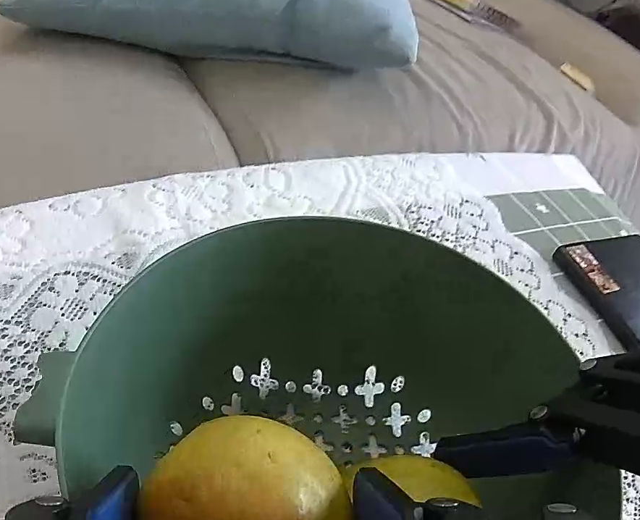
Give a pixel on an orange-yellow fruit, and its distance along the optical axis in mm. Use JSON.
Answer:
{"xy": [249, 518], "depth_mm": 114}

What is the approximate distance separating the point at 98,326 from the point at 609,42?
1192 mm

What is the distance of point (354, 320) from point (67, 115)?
333mm

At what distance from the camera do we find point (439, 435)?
0.257m

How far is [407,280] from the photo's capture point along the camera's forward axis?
24.8cm

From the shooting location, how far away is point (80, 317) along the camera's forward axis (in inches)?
10.65

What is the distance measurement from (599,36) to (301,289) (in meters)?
1.108

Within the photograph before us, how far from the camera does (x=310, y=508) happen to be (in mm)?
119

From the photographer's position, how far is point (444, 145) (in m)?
0.563

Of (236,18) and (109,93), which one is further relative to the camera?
(236,18)

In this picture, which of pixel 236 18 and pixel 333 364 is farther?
pixel 236 18

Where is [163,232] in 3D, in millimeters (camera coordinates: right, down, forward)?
(-98, -19, 332)

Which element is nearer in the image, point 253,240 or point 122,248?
point 253,240

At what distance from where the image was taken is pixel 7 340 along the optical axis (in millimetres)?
249

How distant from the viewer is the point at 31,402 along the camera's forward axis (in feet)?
0.466

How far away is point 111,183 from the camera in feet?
1.256

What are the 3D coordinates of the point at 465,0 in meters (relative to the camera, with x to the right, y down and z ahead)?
(0.294, -0.516, 0.953)

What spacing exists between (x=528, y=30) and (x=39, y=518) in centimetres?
116.1
